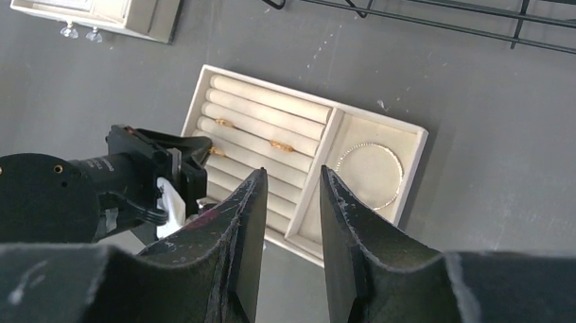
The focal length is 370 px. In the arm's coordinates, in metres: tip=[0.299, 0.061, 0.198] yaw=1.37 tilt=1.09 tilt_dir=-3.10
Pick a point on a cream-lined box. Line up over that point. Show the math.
Cream-lined box: at (282, 130)
Spot straight below the gripper: (385, 184)
Gap right in the image: about -0.093 m
Gap up in the image: about 0.050 m
Image right, in the arm's axes = (cos(yaw), sin(yaw)) = (cos(1.37), sin(1.37)) = (0.199, 0.980)
Image up, in the arm's axes = (-sin(yaw), cos(yaw)) = (-0.980, 0.199)
Move = gap right * image right + gap up * image up = -0.093 * (0.199, 0.980) + 0.050 * (-0.980, 0.199) = (-0.068, -0.081) m
Target = tip + move = (0.299, 0.061) + (-0.068, -0.081) = (0.231, -0.020) m
Distance to move = sqrt((-0.068)^2 + (-0.081)^2) = 0.106 m
Lined up before moving (within 0.02 m)? 0.106 >= 0.02, so no
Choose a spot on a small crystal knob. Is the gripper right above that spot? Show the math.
Small crystal knob: at (93, 36)
Spot straight below the gripper: (385, 184)
Gap right in the image: about -0.362 m
Gap up in the image: about 0.186 m
Image right, in the arm's axes = (cos(yaw), sin(yaw)) = (cos(1.37), sin(1.37)) = (0.199, 0.980)
Image up, in the arm's axes = (-sin(yaw), cos(yaw)) = (-0.980, 0.199)
Move = gap right * image right + gap up * image up = -0.362 * (0.199, 0.980) + 0.186 * (-0.980, 0.199) = (-0.254, -0.318) m
Target = tip + move = (0.299, 0.061) + (-0.254, -0.318) = (0.045, -0.257) m
Distance to move = sqrt((-0.254)^2 + (-0.318)^2) = 0.407 m
Lined up (within 0.02 m)? 0.407 >= 0.02, so no
